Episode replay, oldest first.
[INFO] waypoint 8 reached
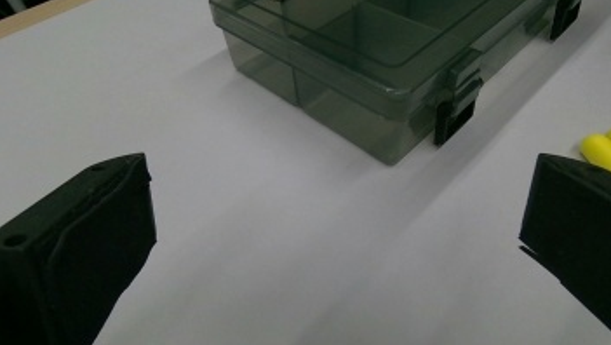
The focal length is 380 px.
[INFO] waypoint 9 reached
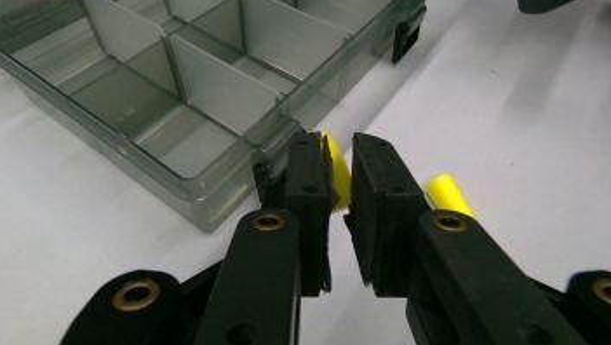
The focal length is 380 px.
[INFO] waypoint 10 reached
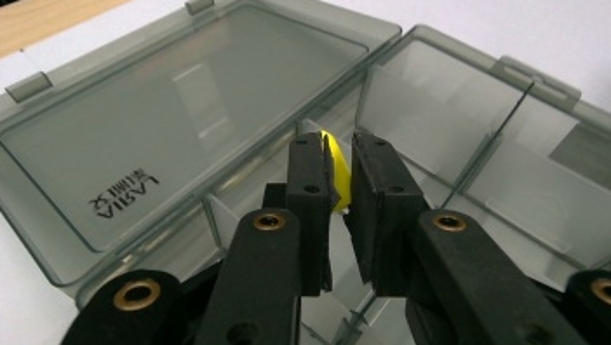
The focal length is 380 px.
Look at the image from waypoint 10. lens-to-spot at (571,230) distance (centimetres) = 15
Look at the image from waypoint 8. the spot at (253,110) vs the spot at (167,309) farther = spot at (253,110)
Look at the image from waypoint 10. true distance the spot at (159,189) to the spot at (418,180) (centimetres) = 12
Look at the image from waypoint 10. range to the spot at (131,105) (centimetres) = 21
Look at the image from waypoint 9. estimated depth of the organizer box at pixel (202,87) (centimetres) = 17
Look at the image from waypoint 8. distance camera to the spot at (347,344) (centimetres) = 13
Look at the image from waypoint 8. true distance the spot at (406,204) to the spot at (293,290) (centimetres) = 6
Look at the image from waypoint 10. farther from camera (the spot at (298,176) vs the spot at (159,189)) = spot at (159,189)
